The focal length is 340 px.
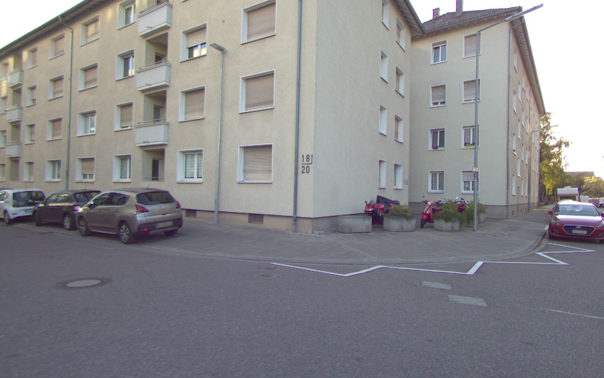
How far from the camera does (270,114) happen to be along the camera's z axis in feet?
42.7

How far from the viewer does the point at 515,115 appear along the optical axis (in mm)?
28842

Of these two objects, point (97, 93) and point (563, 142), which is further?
point (563, 142)

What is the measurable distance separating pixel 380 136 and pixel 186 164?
1006 cm

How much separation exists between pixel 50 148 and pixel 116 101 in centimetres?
832

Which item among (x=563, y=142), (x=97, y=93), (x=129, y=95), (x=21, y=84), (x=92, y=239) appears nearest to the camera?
(x=92, y=239)

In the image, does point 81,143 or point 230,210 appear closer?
point 230,210

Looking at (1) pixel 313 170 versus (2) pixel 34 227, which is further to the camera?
(2) pixel 34 227

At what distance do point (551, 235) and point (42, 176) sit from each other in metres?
30.0

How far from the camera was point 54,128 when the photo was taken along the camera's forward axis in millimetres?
23629

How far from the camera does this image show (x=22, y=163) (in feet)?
84.8

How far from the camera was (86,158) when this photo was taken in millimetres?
21220

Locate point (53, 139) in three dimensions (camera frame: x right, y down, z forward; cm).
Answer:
(-1691, -326, 2304)

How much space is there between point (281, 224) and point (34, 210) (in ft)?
34.6

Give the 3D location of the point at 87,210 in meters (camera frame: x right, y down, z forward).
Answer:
(-7.11, 0.67, 11.26)

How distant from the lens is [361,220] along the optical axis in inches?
508

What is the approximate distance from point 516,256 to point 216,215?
35.7ft

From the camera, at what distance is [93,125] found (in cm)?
2019

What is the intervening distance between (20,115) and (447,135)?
1284 inches

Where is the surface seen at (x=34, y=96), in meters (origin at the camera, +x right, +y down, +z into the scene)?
(-19.67, -6.55, 24.84)

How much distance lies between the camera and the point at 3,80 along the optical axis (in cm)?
2821

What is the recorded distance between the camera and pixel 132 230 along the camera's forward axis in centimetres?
1018

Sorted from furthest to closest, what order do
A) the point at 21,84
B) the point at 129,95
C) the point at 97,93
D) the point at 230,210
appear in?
1. the point at 21,84
2. the point at 97,93
3. the point at 129,95
4. the point at 230,210
